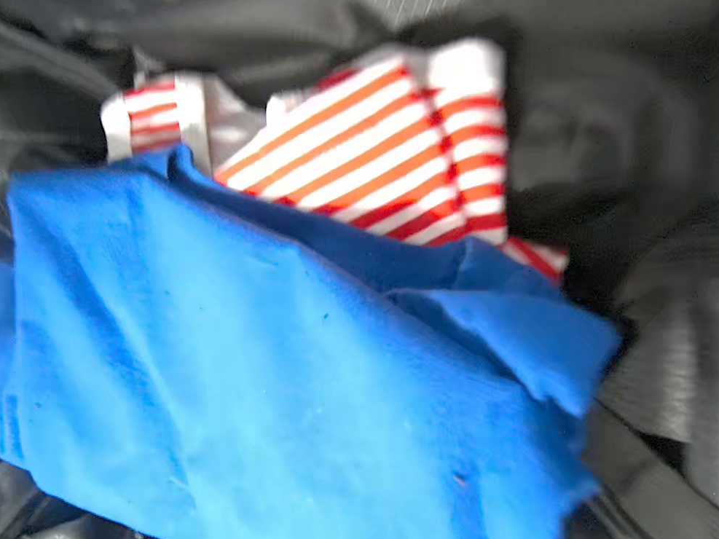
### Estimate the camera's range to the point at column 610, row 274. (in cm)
approx. 15.6 cm

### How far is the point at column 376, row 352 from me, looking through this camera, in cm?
approx. 14.7 cm

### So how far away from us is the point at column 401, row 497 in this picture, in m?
approx. 0.147 m

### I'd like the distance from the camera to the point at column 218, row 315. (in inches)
approx. 7.4 in

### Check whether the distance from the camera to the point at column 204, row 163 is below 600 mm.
yep

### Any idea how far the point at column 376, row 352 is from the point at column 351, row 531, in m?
approx. 0.062 m

